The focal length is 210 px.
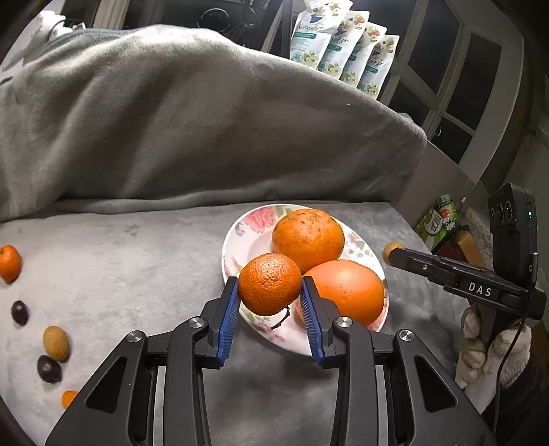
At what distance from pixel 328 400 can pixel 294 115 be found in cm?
29.4

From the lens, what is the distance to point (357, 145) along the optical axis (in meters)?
0.297

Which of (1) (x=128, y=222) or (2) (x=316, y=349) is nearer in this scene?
(2) (x=316, y=349)

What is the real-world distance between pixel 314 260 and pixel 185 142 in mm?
175

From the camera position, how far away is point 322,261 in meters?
0.184

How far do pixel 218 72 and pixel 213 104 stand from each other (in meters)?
0.034

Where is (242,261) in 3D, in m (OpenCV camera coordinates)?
(-0.026, 0.031, 0.190)

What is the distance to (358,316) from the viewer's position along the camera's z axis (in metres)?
0.138

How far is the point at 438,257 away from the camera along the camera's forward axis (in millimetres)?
150

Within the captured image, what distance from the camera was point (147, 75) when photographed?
0.132 m

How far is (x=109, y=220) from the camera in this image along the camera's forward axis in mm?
193

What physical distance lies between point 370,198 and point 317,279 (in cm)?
31.3

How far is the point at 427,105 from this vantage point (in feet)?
3.862

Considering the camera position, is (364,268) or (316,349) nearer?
(316,349)

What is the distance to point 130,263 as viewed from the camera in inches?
6.64

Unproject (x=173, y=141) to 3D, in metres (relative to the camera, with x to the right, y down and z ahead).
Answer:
(-0.103, -0.091, 0.193)

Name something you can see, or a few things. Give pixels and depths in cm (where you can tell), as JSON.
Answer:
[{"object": "brown fruit", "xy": [57, 339]}, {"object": "small mandarin", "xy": [9, 263]}, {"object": "grey blanket", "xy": [119, 267], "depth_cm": 16.1}, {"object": "floral plate", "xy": [240, 240], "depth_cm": 20.2}, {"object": "blanket-covered backrest", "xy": [171, 119], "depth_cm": 17.8}]

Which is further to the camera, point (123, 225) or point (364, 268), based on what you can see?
point (123, 225)
